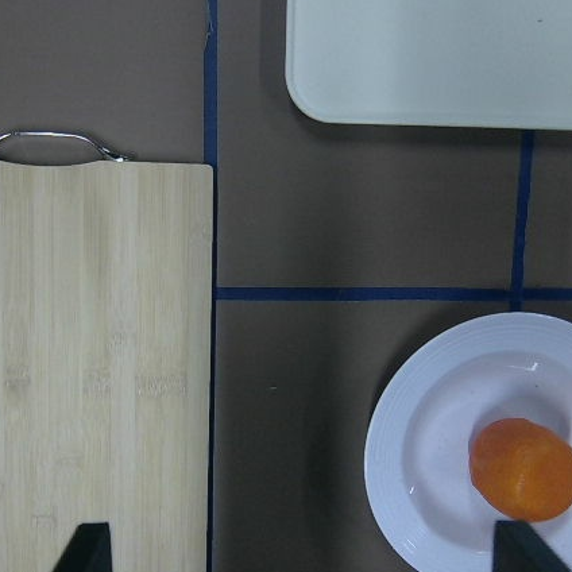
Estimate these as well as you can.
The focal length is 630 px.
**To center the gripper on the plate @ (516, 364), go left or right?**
right

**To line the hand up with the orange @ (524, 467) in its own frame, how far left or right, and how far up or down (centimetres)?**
right by 17.9 cm, then down by 8.1 cm

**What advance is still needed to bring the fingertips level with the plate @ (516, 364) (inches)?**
12.8 in

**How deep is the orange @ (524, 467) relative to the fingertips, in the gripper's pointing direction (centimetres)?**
27.3 cm

